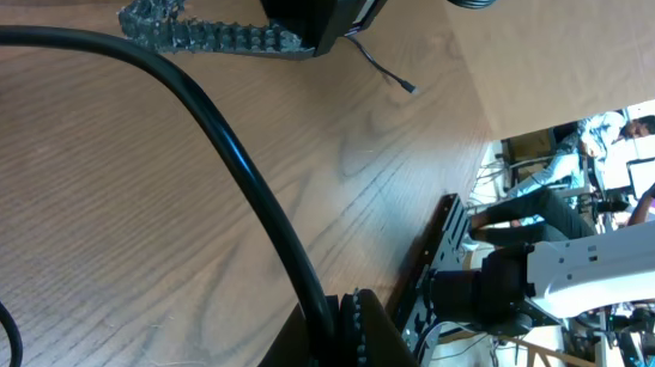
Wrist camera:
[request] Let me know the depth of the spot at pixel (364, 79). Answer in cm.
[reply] That's 52.4 cm.
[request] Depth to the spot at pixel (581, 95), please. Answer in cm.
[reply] Estimated at 80.4 cm.
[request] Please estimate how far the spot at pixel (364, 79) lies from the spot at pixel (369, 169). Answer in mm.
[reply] approx 127 mm
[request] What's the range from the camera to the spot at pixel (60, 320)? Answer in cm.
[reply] 22.4 cm or so.
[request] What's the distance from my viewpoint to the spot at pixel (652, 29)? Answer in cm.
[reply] Depth: 68.8 cm.
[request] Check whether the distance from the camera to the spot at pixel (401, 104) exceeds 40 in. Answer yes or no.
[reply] No.
